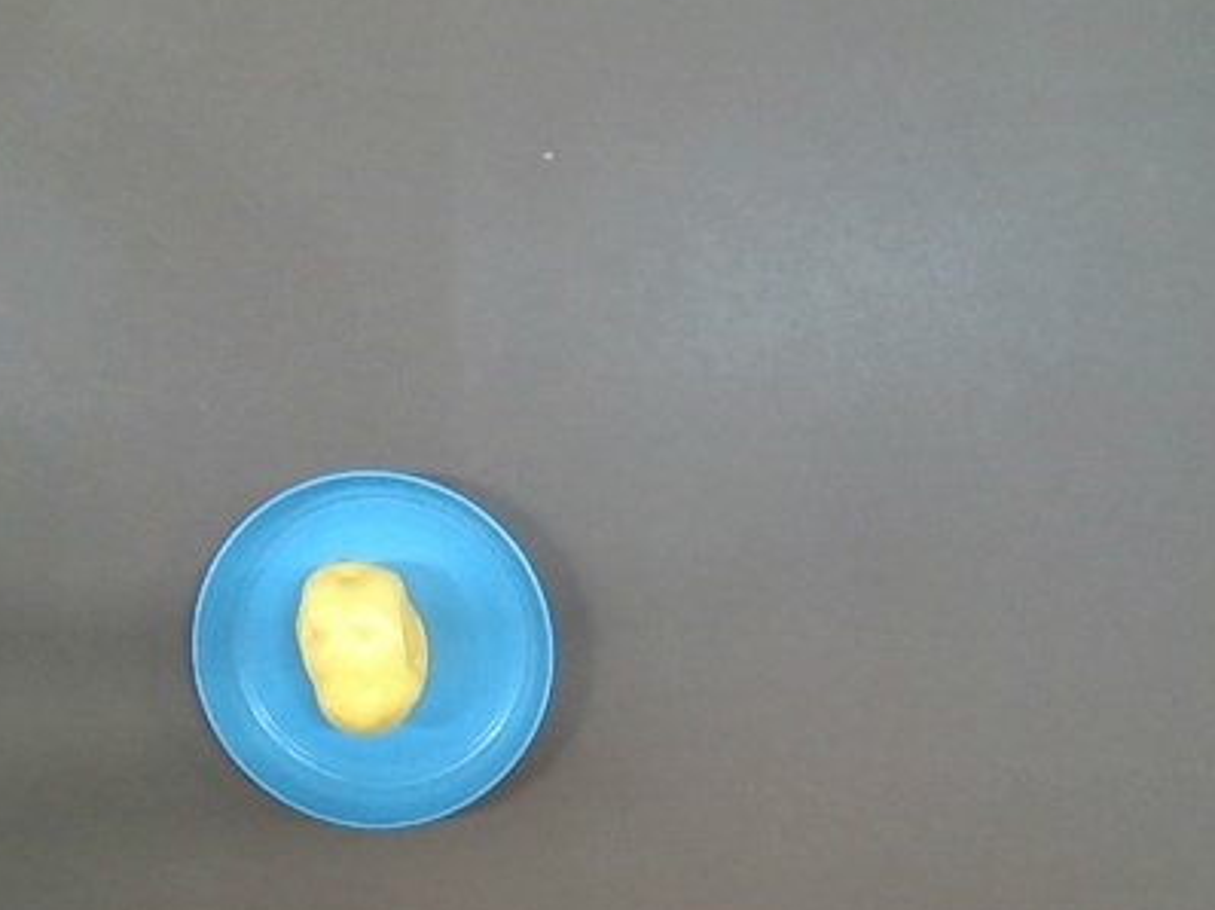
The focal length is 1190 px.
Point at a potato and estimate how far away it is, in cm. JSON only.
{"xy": [364, 642], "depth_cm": 60.5}
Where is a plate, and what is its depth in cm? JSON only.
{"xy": [499, 658], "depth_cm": 64.8}
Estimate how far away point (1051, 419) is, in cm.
63.8
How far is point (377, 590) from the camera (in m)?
0.614
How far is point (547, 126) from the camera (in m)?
0.625
